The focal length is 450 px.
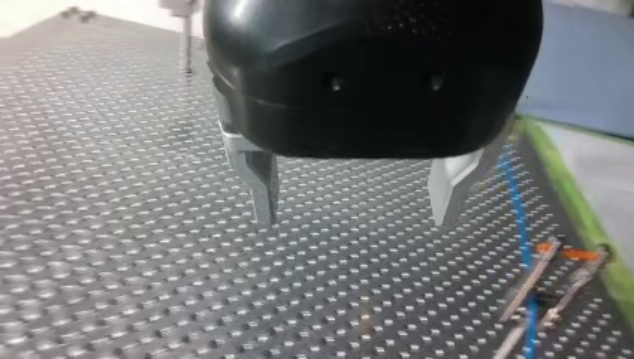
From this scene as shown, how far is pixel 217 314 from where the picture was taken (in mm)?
349

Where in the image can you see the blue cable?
[518, 205]

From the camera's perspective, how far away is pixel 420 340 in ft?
1.22

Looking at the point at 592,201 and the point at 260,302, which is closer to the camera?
the point at 260,302

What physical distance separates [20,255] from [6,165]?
5.07 inches

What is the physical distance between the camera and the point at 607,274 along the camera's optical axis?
0.49 m

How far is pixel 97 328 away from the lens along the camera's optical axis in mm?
321

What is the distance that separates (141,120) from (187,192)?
15.0 centimetres

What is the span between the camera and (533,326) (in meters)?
0.26

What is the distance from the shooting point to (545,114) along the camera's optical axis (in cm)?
86.0

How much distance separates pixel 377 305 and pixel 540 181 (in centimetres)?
37.6

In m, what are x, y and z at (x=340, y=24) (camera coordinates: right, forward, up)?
(0.003, 0.073, 0.027)

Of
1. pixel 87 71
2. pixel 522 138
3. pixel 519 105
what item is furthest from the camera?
pixel 519 105

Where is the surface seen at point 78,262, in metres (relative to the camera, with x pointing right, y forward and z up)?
(-0.194, 0.363, -0.055)

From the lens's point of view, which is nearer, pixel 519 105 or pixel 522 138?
pixel 522 138

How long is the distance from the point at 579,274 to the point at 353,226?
0.836 feet

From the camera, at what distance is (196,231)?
1.375ft

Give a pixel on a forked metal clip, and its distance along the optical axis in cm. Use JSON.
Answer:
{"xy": [531, 280], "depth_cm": 23.9}

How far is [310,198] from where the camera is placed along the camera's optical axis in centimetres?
49.6
